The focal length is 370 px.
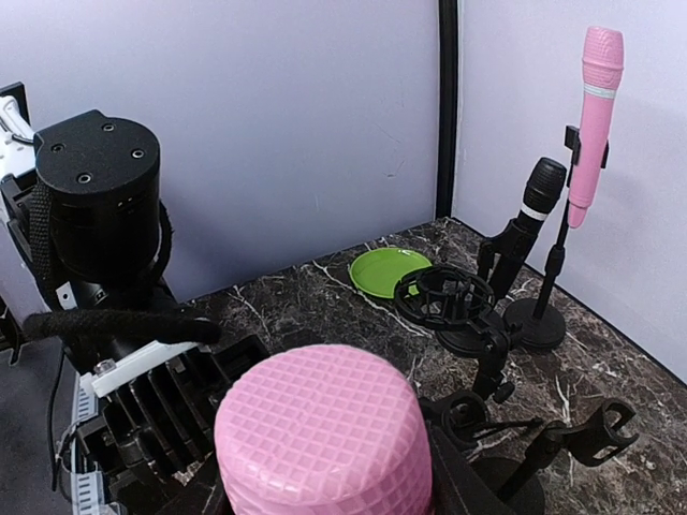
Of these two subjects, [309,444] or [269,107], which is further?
[269,107]

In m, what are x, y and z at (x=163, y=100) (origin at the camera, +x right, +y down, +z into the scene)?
(-0.274, -0.254, 0.512)

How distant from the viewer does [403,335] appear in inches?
21.37

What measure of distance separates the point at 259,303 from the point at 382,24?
57.4 centimetres

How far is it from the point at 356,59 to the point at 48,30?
1.776 feet

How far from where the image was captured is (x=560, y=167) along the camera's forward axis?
0.361 meters

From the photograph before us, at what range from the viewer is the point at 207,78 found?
0.528 metres

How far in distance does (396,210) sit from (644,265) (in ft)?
1.790

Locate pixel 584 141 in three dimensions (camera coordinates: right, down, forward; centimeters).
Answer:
(26.4, -12.4, 31.2)

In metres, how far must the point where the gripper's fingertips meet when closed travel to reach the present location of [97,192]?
0.118

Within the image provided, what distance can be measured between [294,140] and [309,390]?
2.090ft

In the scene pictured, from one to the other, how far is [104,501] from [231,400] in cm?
45.1

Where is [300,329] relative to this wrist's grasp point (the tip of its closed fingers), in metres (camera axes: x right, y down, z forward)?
(-0.053, 0.060, 0.475)

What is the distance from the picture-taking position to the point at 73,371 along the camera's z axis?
1.615 ft

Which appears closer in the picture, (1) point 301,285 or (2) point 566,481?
(2) point 566,481

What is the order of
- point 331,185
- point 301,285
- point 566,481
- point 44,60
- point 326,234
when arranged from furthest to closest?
point 326,234 > point 331,185 > point 301,285 > point 44,60 > point 566,481

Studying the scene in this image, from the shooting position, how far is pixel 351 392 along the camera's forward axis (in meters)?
0.066

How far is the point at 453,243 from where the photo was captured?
2.453 feet

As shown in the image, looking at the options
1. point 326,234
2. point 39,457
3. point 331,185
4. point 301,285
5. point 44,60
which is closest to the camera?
point 39,457

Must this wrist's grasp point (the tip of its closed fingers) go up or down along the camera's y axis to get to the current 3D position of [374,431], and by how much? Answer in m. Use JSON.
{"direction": "up", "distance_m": 0.022}

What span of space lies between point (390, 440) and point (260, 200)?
2.148 ft

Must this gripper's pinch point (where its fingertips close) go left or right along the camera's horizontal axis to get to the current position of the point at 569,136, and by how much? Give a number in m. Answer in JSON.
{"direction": "right", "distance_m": 0.282}

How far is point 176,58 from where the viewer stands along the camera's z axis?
48.9 cm

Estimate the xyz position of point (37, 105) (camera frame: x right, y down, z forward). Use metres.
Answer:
(-0.465, -0.239, 0.411)

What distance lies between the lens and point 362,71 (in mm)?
641

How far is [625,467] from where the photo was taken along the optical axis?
0.301 m
